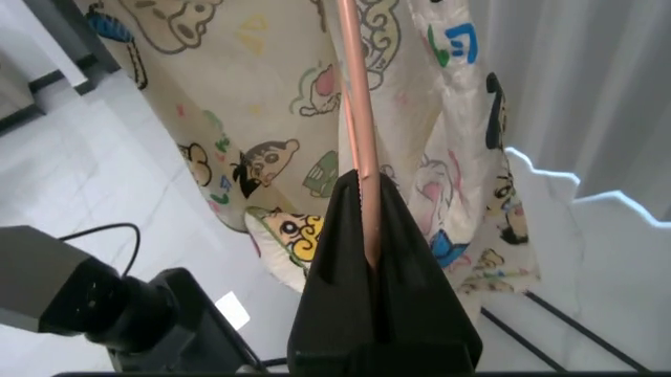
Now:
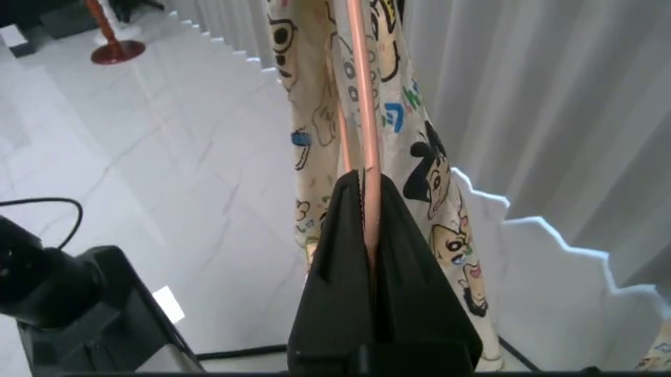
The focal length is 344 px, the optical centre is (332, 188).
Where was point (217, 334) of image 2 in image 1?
[285, 339]
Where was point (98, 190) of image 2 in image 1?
[160, 209]
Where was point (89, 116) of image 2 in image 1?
[146, 141]
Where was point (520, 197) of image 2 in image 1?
[591, 172]
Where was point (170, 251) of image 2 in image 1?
[232, 261]
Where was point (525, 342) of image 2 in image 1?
[616, 333]
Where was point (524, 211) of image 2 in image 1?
[598, 187]
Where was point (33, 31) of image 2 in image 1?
[91, 69]
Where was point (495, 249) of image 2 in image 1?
[567, 232]
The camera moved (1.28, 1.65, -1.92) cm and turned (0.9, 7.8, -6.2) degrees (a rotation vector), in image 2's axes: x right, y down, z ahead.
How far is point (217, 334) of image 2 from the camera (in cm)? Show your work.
Same point in image 1: (285, 339)
Lens distortion: small
With the camera's turn undone = (285, 339) rotated by (-0.9, -7.8, 6.2) degrees = (218, 342)
Parallax in y = 342 − 334 = 8 px, too small to triangulate
Depth ≈ 118.5 cm
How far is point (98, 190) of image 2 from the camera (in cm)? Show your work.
Same point in image 1: (160, 209)
Lens distortion: small
With the camera's turn undone = (160, 209) rotated by (-0.9, -7.8, 6.2) degrees = (95, 193)
Parallax in x = 95 − 98 = -3 px, too small to triangulate
Depth ≈ 175.3 cm
